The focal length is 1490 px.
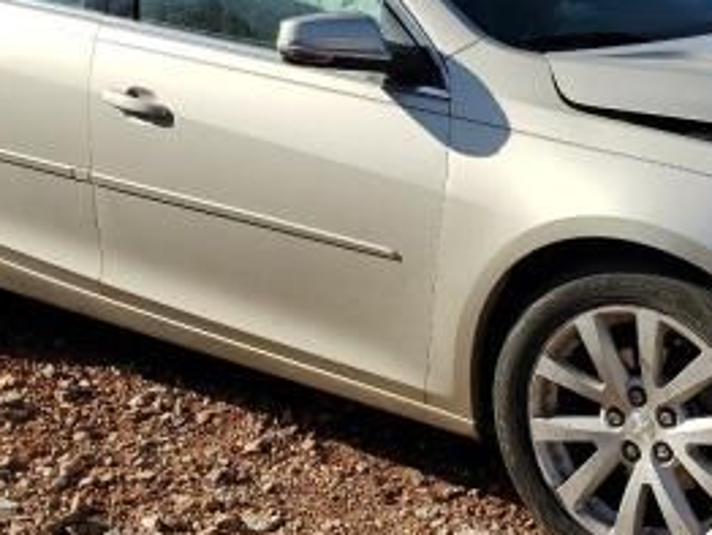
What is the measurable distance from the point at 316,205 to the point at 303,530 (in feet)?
2.64

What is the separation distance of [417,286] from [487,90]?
0.49 m

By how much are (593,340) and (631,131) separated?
470mm

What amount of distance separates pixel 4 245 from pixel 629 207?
85.0 inches

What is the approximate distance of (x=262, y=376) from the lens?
466cm

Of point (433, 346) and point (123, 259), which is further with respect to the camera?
point (123, 259)

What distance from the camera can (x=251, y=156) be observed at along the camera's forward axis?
3.78 metres

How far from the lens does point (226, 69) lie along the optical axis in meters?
3.87

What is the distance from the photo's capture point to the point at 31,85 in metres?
4.31

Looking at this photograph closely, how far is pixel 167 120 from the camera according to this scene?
13.0 feet

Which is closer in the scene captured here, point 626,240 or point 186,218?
point 626,240

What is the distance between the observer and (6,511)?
3.82 metres

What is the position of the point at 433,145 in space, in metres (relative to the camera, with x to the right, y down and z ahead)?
(0.18, -0.29, 3.48)

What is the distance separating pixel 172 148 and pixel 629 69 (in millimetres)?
1265

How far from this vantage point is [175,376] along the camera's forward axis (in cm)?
470

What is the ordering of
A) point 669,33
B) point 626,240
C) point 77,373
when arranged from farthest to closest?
1. point 77,373
2. point 669,33
3. point 626,240

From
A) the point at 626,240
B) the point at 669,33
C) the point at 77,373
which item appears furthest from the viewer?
the point at 77,373

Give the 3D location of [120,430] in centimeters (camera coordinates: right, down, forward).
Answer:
(-66, 46, 433)

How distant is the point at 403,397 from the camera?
145 inches

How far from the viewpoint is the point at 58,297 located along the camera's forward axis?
4.51 metres

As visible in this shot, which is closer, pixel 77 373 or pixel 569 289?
pixel 569 289

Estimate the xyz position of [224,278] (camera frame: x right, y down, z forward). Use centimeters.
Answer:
(-34, 3, 395)

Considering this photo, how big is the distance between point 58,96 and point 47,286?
598 mm
